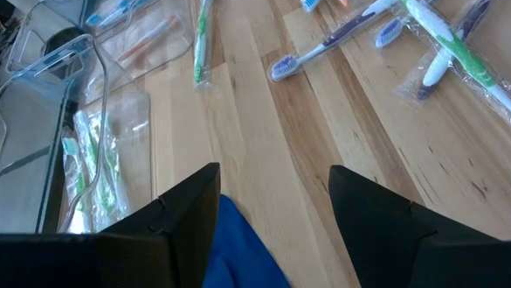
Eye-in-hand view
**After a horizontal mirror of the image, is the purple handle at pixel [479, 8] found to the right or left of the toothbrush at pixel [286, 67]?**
Left

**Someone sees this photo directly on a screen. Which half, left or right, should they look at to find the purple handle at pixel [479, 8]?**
Right

